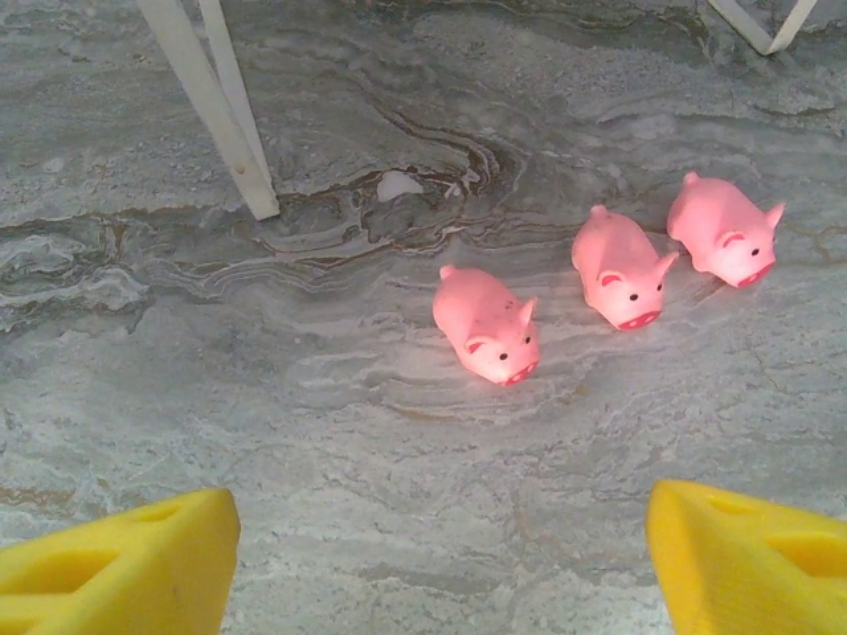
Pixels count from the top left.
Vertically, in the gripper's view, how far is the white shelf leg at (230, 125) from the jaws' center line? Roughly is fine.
Go 0.05 m up.

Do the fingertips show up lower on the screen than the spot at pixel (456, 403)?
Yes.

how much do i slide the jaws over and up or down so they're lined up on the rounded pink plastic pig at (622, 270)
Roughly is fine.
0.07 m to the right and 0.00 m up should do it.

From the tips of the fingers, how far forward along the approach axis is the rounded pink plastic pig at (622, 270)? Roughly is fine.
About 0.12 m along the axis.

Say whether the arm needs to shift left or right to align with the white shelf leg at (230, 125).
Left for the white shelf leg at (230, 125).

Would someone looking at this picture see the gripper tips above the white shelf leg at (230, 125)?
No.

